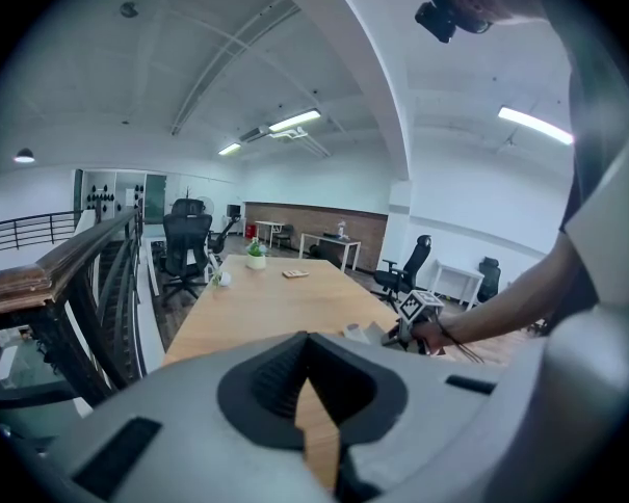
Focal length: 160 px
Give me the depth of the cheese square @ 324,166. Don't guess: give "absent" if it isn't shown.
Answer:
absent
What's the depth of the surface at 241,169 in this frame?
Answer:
5.11m.
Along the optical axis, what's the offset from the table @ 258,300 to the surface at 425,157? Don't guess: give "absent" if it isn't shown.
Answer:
1.85m.
